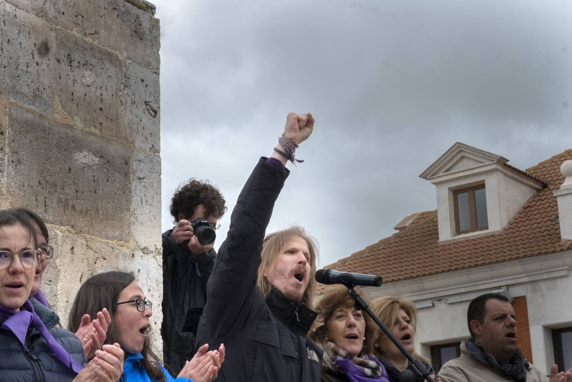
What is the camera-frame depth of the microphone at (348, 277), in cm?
434.8
